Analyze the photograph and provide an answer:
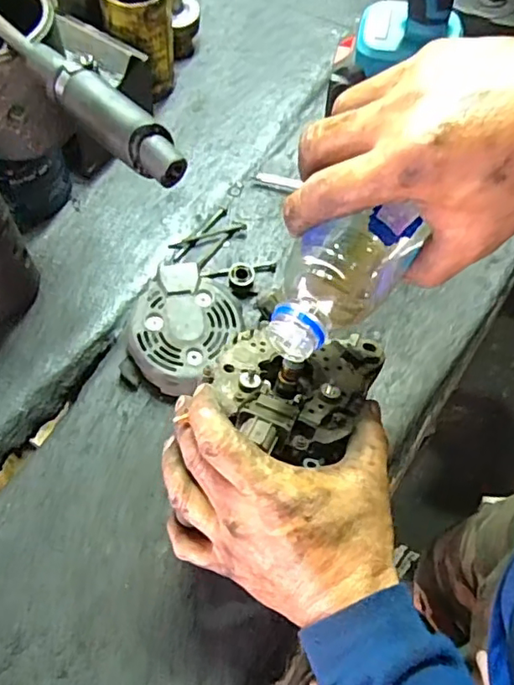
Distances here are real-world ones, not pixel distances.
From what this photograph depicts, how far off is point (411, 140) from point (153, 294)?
310 mm

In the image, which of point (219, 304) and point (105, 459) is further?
point (219, 304)

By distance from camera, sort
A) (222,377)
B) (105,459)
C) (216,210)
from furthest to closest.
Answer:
1. (216,210)
2. (105,459)
3. (222,377)

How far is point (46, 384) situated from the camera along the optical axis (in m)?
0.508

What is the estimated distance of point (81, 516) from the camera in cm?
45.1

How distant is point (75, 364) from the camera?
1.709 feet

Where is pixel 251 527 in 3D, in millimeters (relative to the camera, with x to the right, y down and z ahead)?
(-5, 103, 298)

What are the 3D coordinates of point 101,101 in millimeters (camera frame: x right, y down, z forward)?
(-92, -136, 331)

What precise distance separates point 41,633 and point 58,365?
0.234m

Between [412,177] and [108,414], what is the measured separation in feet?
1.121

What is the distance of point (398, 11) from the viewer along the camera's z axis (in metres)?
0.571

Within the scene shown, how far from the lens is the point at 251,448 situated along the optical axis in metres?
0.302

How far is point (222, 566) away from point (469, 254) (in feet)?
0.727

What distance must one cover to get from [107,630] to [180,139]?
525mm

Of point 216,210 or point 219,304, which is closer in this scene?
point 219,304

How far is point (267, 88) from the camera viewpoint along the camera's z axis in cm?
70.9

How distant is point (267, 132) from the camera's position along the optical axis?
26.49 inches

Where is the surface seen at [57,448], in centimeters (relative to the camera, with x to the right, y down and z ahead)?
(-18.1, 9.6, 48.1)

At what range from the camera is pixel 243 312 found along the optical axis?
1.824 feet

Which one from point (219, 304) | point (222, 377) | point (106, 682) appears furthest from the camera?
point (219, 304)

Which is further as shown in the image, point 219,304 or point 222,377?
point 219,304

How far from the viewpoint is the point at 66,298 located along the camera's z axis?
1.808ft

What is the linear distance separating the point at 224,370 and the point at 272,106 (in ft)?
1.459
